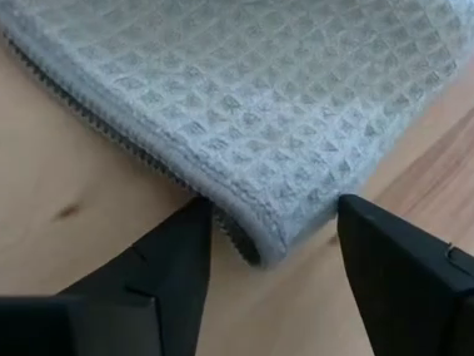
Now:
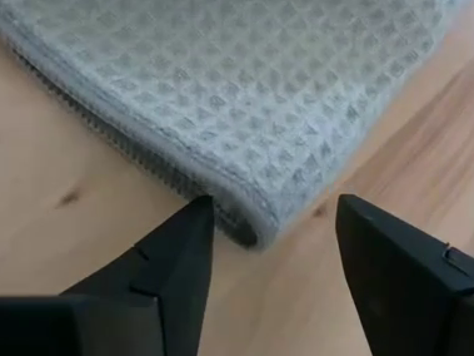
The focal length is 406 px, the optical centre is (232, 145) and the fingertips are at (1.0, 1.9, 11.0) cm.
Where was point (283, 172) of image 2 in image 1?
[298, 192]
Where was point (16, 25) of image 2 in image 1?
[16, 16]
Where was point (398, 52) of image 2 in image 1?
[419, 73]
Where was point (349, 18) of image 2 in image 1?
[370, 34]
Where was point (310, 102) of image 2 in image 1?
[329, 115]
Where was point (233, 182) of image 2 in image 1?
[243, 200]
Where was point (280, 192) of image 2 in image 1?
[293, 215]
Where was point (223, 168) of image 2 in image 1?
[233, 183]
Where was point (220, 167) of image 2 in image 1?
[230, 182]
